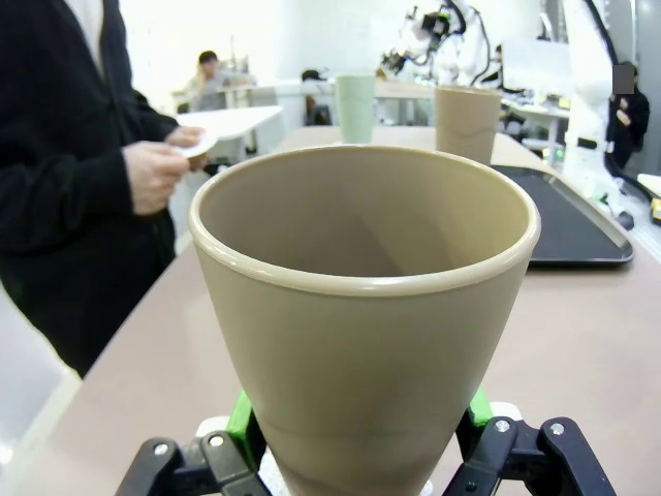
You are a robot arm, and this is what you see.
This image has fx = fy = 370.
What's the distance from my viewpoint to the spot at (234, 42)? It's roughly 3717 mm from the lens.
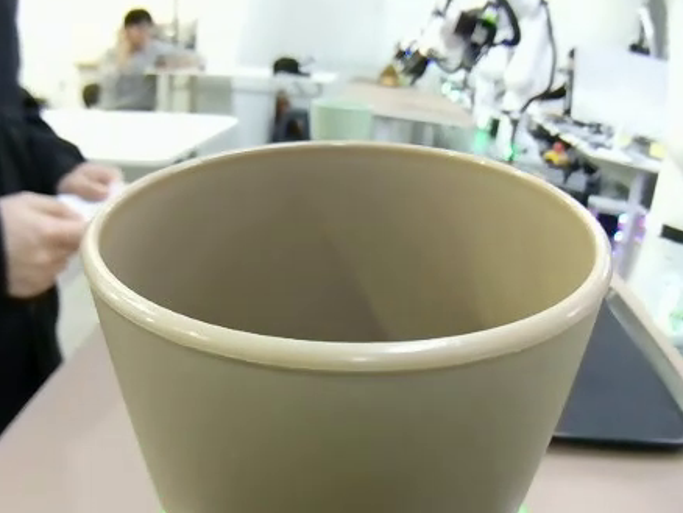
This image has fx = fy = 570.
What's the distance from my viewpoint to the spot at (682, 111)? It's roughly 787 mm from the lens.
